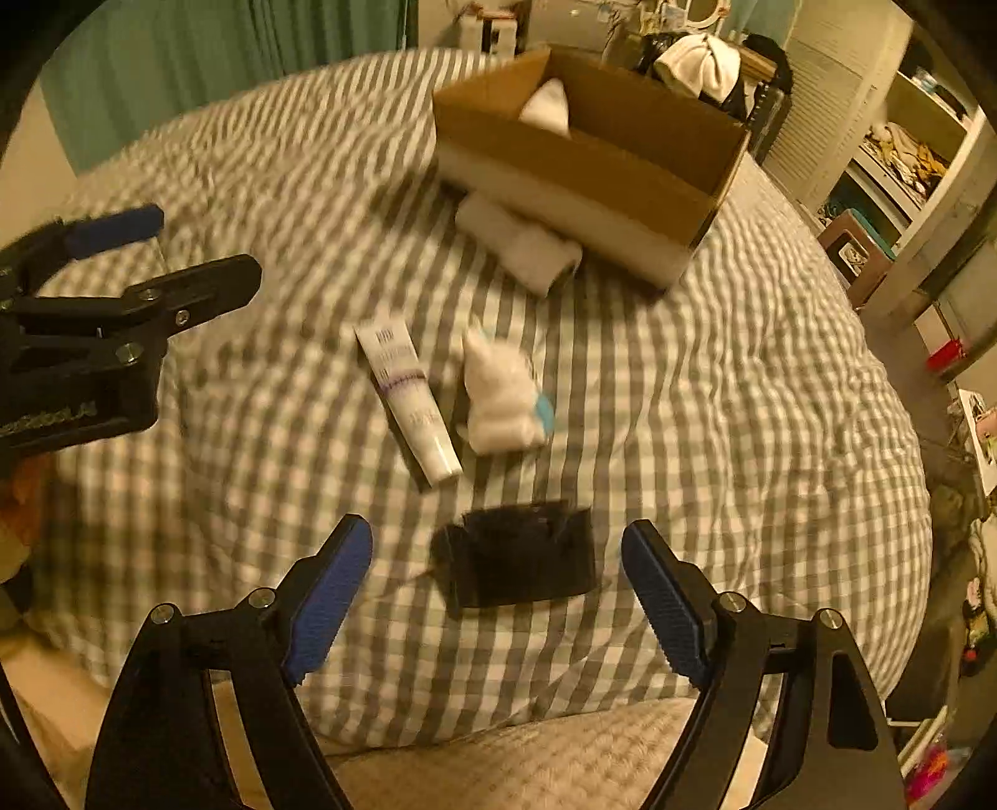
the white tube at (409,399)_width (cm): 2.6
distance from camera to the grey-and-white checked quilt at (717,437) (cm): 22.1
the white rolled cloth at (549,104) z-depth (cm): 27.7
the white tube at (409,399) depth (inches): 8.1
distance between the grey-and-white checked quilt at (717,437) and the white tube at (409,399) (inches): 7.6
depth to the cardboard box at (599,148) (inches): 7.1
